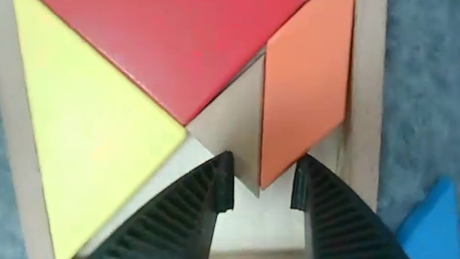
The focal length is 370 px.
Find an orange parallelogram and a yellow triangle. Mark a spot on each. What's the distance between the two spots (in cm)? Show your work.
Orange parallelogram: pixel (308, 74), depth ~ 12.7 cm
Yellow triangle: pixel (82, 107), depth ~ 13.9 cm
Offset across the image ~ 8.4 cm
Depth offset = 13.9 - 12.7 = 1.2 cm
Straight-line distance = sqrt(offset across the image**2 + depth offset**2) = sqrt(8.4**2 + 1.2**2) = 8.5 cm
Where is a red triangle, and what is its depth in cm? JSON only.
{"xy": [181, 16], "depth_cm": 12.8}
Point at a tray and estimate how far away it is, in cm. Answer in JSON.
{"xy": [374, 74], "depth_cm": 12.9}
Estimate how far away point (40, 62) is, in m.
0.135
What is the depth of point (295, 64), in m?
0.127
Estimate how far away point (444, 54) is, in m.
0.130
